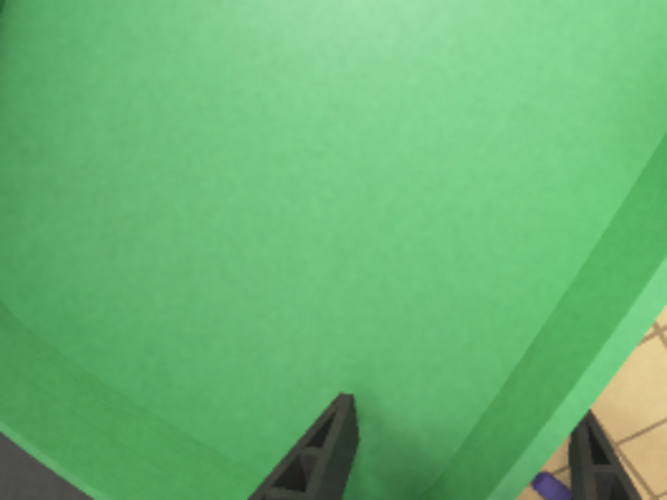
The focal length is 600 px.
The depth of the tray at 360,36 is 5.2 inches.
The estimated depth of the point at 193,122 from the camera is 6.0 inches.
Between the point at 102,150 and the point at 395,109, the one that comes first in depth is the point at 395,109.
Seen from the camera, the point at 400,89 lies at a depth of 5.3 inches.
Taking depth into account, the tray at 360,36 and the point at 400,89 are 0.6 inches apart.
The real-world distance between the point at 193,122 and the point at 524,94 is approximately 3.3 inches.
